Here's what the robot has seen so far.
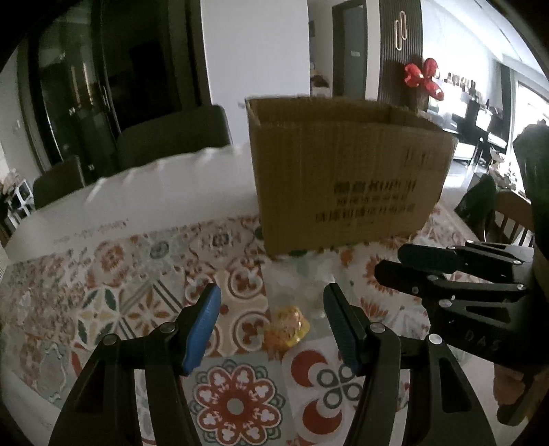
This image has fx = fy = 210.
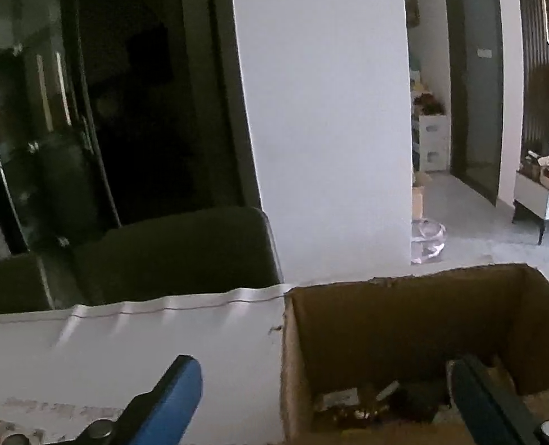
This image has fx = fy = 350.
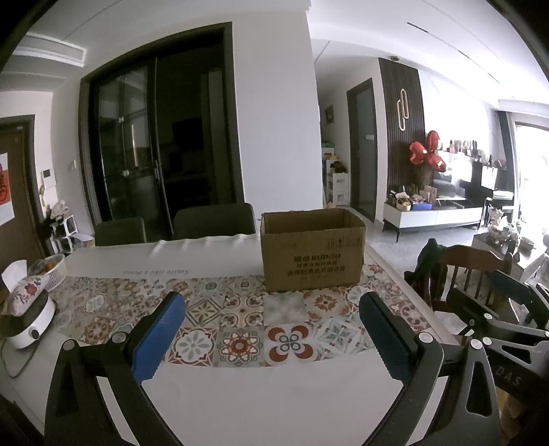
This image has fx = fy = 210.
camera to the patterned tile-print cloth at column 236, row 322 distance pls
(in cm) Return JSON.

{"value_cm": 40.2}

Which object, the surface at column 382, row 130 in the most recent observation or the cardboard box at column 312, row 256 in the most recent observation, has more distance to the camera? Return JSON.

{"value": "surface at column 382, row 130 in the most recent observation"}

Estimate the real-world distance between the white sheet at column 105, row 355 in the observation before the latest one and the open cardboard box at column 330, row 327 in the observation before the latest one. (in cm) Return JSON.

{"value_cm": 38.6}

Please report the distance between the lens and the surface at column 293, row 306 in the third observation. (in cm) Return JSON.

{"value_cm": 43.6}

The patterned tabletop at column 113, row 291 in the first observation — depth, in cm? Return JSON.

{"value_cm": 21.3}

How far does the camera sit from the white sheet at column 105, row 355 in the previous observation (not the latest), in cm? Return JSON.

{"value_cm": 47.5}

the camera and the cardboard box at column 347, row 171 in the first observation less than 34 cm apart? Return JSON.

{"value": true}

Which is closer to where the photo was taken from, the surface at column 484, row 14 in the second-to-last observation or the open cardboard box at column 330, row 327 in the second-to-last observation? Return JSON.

{"value": "open cardboard box at column 330, row 327 in the second-to-last observation"}

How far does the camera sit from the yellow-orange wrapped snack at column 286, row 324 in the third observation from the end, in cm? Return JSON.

{"value_cm": 17.1}

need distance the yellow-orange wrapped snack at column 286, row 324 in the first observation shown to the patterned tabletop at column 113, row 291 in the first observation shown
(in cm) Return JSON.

{"value_cm": 22.6}

